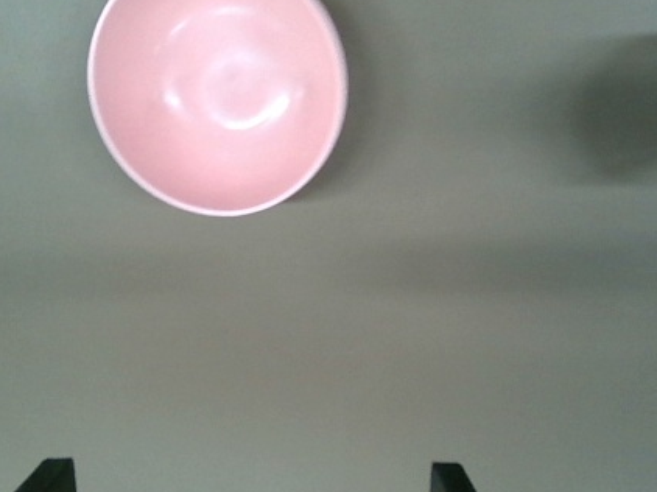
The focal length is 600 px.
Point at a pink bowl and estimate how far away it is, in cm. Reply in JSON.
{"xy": [218, 73], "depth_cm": 35.3}
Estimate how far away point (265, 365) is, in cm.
43.4
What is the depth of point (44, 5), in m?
0.361
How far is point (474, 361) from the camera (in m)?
0.416
